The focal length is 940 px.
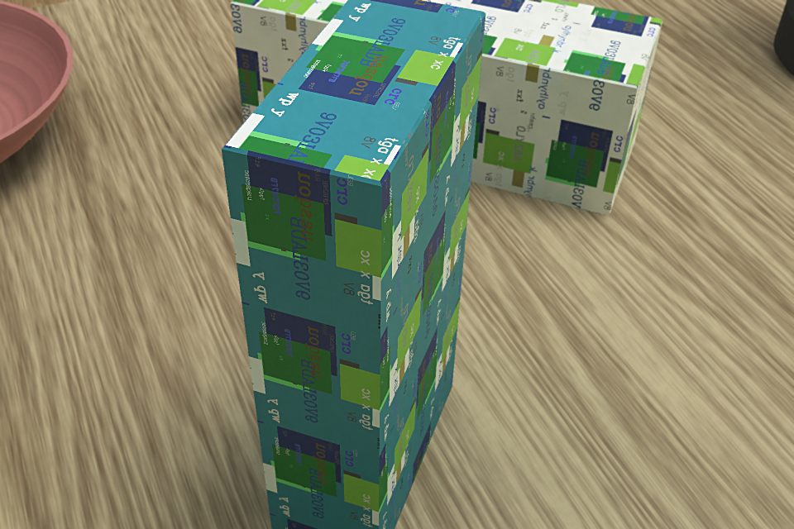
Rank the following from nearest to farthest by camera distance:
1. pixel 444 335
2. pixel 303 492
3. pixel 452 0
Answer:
pixel 303 492 < pixel 444 335 < pixel 452 0

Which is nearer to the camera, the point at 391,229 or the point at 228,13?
the point at 391,229

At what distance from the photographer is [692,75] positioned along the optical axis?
56.1 centimetres

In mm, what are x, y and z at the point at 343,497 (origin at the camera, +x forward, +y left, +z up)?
(296, 17, -74)

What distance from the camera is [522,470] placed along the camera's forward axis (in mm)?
350

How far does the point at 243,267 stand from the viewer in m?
0.241

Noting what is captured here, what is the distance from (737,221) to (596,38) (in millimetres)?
114

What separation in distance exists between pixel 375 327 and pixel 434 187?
45 mm

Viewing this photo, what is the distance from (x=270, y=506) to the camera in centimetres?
31.5

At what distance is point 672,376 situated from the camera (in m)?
0.386

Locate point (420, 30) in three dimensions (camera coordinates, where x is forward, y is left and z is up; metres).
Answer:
(0.257, -0.006, 0.064)

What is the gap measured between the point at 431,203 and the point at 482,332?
152 mm

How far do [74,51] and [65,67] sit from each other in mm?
97

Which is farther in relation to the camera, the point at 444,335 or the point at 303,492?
the point at 444,335

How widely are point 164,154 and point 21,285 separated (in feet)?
0.360

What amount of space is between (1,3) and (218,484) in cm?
32.9

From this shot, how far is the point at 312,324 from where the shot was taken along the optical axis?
0.807 feet

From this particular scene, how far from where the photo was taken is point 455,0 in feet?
1.534

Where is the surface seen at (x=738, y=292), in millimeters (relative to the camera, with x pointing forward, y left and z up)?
(423, -155, -13)

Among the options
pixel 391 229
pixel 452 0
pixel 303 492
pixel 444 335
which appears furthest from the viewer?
pixel 452 0

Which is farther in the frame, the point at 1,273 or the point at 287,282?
the point at 1,273

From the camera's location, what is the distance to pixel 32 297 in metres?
0.413

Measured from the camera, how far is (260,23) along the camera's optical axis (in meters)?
0.464
